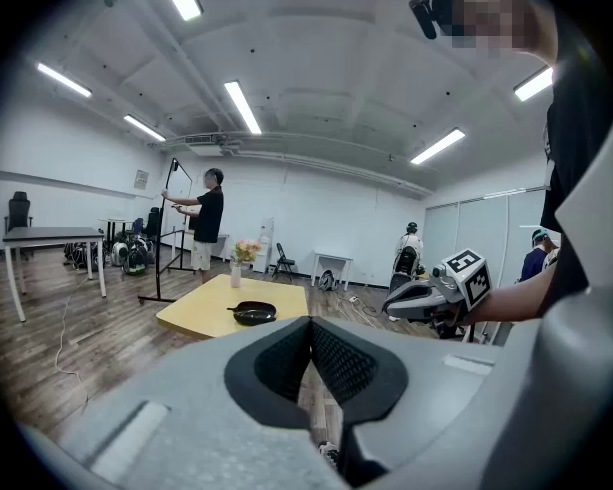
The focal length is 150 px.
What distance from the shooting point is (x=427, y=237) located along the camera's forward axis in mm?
3404

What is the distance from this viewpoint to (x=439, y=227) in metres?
2.997

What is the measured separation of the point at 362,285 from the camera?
12.766 feet

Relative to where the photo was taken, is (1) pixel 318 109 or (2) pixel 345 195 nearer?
(1) pixel 318 109

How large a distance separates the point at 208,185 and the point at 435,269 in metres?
2.138

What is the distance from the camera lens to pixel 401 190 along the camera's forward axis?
3776 mm

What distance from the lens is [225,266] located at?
11.570 feet

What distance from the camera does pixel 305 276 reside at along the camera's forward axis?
3.890m

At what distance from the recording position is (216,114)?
247.9 cm

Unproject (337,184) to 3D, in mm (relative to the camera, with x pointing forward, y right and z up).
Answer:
(3805, 822, 1617)

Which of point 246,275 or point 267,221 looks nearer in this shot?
point 246,275

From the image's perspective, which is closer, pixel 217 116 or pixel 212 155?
pixel 217 116

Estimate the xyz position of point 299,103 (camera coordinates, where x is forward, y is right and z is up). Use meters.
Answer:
(2.531, -0.167, 3.052)

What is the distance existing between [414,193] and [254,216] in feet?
15.218

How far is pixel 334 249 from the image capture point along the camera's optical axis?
3.857 m

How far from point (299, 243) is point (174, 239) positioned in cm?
314.2

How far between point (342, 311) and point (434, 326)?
7.734ft

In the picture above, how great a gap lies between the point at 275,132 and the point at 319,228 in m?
2.445

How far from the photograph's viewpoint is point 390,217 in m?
3.802

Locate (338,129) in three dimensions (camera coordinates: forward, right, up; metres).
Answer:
(3.191, 0.792, 2.908)

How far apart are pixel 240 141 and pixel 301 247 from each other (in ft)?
10.305
